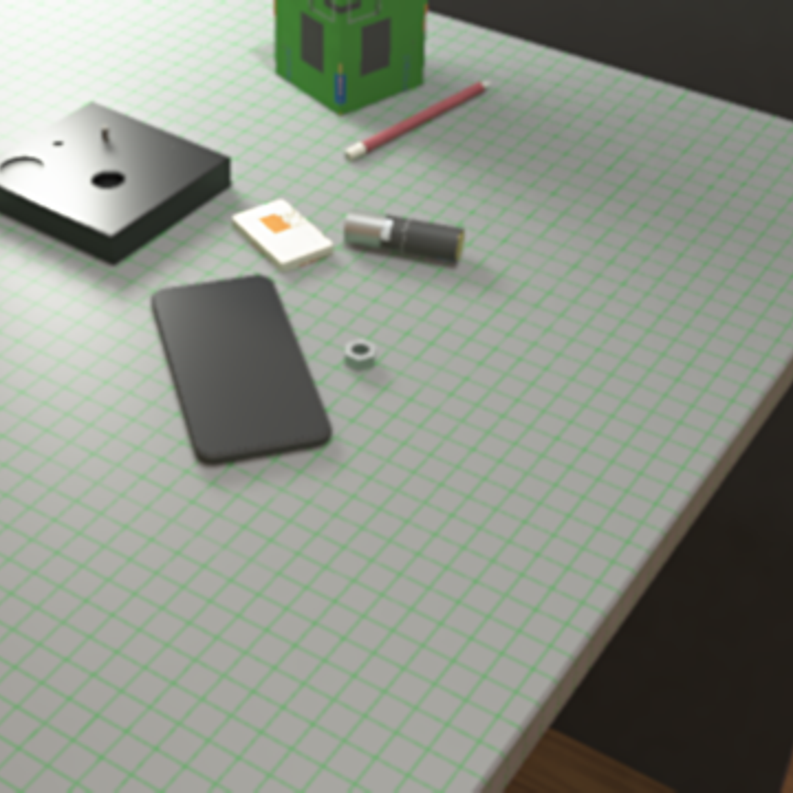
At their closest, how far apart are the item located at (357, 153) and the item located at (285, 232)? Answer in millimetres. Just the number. 70
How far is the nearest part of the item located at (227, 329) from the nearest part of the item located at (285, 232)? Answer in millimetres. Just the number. 14
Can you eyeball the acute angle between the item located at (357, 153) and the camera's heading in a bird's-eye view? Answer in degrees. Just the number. 42
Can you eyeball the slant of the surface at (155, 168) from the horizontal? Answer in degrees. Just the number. 0
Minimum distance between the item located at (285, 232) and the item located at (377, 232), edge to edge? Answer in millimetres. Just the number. 9
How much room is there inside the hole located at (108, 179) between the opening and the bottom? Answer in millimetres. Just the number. 8
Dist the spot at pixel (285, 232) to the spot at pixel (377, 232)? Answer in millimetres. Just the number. 57
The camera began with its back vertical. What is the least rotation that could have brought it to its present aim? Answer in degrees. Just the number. 40
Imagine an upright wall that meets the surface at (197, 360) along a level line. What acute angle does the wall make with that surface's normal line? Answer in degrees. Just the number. 0
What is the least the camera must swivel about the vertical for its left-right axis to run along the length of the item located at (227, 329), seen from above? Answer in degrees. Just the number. 73
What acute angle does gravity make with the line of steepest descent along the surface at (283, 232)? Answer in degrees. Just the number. 90
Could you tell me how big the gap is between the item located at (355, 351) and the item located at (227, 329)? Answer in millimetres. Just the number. 21
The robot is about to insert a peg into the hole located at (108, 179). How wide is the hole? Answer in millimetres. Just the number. 22
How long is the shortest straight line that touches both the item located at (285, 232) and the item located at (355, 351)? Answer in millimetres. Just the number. 85
